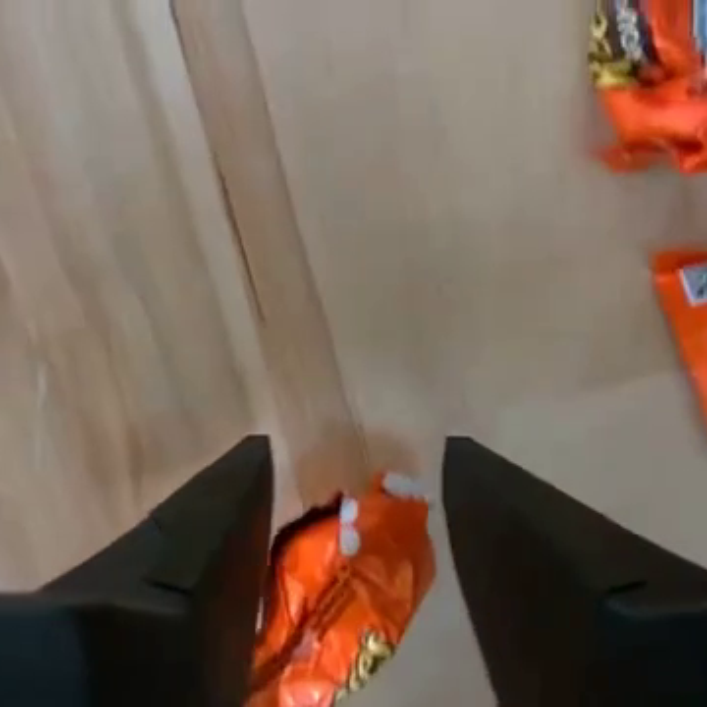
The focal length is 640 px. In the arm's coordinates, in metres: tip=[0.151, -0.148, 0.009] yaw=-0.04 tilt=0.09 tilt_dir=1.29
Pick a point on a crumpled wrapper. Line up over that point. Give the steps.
Crumpled wrapper: pixel (405, 560)
Where the gripper would land: (354, 425)
Error right in the image ≈ 0.011 m
Error up in the image ≈ -0.030 m
Image right, in the arm's axes = (cos(yaw), sin(yaw)) = (cos(-0.04), sin(-0.04)) = (0.999, -0.040)
Image up, in the arm's axes = (-sin(yaw), cos(yaw)) = (0.040, 0.999)
Move = error right · image right + error up · image up = 0.011 · (0.999, -0.040) + (-0.030) · (0.040, 0.999) = (0.010, -0.030) m
New position = tip + move = (0.151, -0.148) + (0.010, -0.030) = (0.161, -0.178) m
Length of the move = √(0.010² + (-0.030)²) = 0.032 m
Lined up already (within 0.02 m)? 0.032 ≥ 0.02, so no
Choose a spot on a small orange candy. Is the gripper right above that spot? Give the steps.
Small orange candy: pixel (342, 592)
Where the gripper would land: (354, 425)
Error right in the image ≈ -0.003 m
Error up in the image ≈ -0.034 m
Image right, in the arm's axes = (cos(yaw), sin(yaw)) = (cos(-0.04), sin(-0.04)) = (0.999, -0.040)
Image up, in the arm's axes = (-sin(yaw), cos(yaw)) = (0.040, 0.999)
Move = error right · image right + error up · image up = -0.003 · (0.999, -0.040) + (-0.034) · (0.040, 0.999) = (-0.004, -0.034) m
New position = tip + move = (0.151, -0.148) + (-0.004, -0.034) = (0.147, -0.182) m
Length of the move = √((-0.004)² + (-0.034)²) = 0.034 m
Lined up (within 0.02 m)? 0.034 ≥ 0.02, so no
